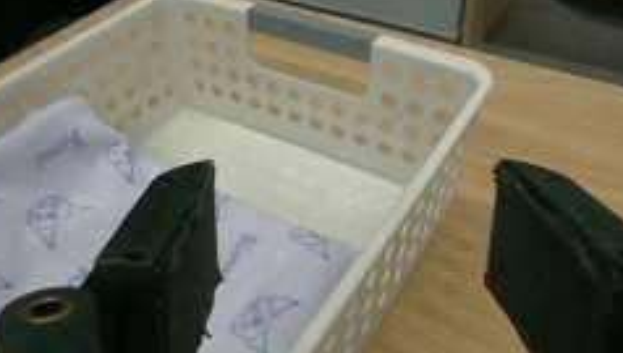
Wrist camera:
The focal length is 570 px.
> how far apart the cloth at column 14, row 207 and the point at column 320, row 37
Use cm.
17.8 cm
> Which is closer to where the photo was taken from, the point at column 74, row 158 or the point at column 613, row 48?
the point at column 74, row 158
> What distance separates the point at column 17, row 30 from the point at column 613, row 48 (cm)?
142.8 cm
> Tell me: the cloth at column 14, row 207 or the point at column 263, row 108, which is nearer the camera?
the cloth at column 14, row 207
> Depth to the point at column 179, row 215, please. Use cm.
8.2 cm
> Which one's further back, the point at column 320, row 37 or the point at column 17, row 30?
the point at column 17, row 30
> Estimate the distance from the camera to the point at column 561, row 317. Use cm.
7.9 cm
